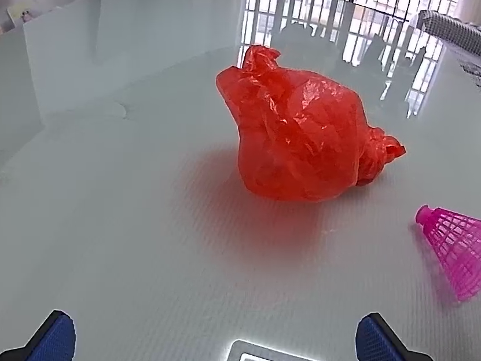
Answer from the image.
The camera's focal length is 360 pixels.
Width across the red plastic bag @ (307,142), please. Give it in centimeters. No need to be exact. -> About 9 cm.
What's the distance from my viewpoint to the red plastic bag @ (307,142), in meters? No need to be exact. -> It's roughly 0.16 m from the lens.
